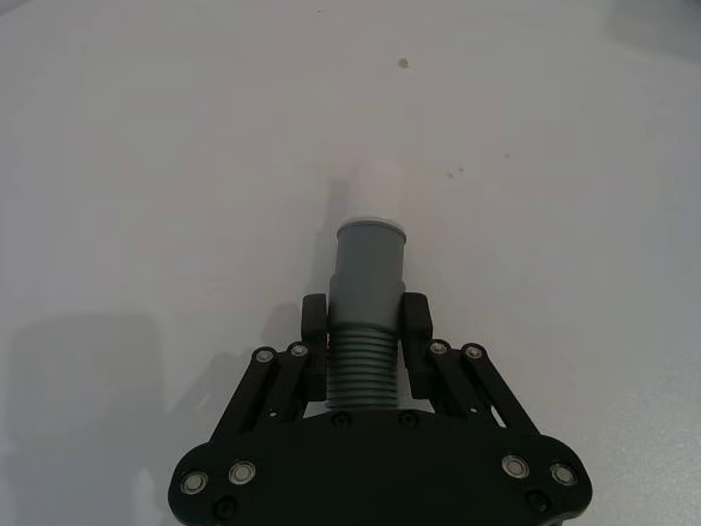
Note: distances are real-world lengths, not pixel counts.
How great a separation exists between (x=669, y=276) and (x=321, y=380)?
0.14 metres

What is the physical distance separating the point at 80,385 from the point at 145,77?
0.16 meters

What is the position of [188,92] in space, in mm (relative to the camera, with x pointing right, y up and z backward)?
(-83, 87, -239)

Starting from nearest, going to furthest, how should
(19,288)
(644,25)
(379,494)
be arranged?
(379,494)
(19,288)
(644,25)

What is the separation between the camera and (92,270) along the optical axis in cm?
20.1

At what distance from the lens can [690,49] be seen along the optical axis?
0.750ft

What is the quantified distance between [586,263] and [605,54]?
4.61 inches

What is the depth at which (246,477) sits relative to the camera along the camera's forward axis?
3.99 inches

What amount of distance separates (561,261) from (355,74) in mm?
134

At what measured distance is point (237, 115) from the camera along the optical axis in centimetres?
23.1

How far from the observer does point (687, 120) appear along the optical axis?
0.699ft

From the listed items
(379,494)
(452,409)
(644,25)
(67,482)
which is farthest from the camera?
(644,25)

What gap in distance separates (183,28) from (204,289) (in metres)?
0.16

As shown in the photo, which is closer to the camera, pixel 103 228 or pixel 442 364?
pixel 442 364

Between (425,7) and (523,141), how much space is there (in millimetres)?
100

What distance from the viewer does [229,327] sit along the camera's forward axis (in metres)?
0.19

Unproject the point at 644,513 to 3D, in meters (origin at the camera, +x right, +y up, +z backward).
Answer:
(0.094, -0.080, -0.151)

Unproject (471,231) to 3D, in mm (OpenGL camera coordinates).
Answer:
(50, 13, -196)

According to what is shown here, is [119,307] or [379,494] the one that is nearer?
[379,494]

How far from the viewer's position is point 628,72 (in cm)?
22.6

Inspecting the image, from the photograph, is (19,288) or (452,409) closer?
(452,409)

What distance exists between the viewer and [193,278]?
7.73 inches

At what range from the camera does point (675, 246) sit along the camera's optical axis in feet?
0.62
